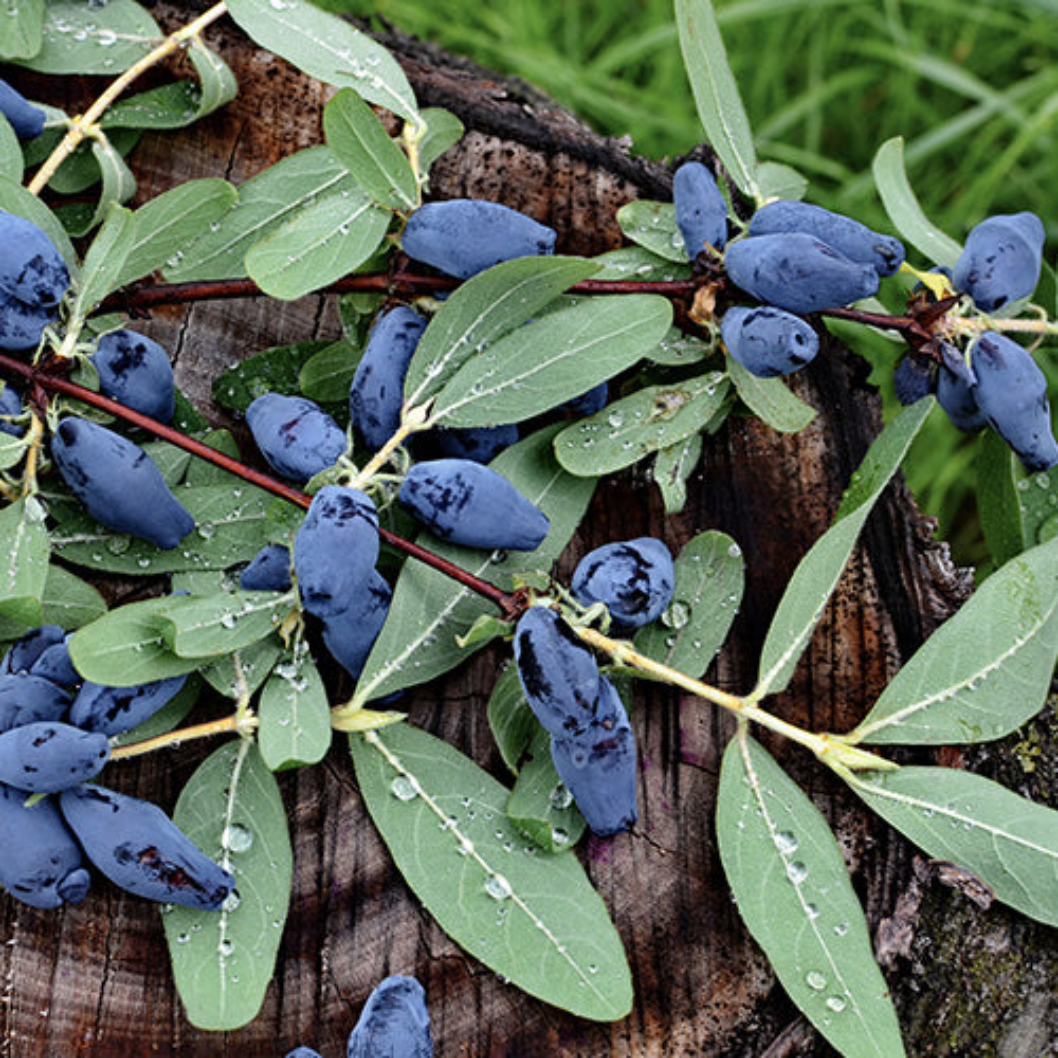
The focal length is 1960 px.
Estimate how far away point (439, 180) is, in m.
0.27
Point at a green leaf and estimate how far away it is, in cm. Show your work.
Location: (832, 553)
Opposite edges: (756, 697), (919, 400)
Apparent size = sqrt((919 - 756)^2 + (697 - 400)^2) = 339 px
Physical size: about 4.0 cm
Depth = focal length * physical size / apparent size = 1960 * 4.0 / 339 = 23.1 cm
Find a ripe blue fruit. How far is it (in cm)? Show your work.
Location: (142, 849)
Opposite edges: (60, 794), (223, 900)
Apparent size = sqrt((223 - 60)^2 + (900 - 794)^2) = 194 px
Physical size: about 2.2 cm
Depth = focal length * physical size / apparent size = 1960 * 2.2 / 194 = 22.2 cm
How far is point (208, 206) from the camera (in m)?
0.23
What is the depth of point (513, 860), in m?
0.23
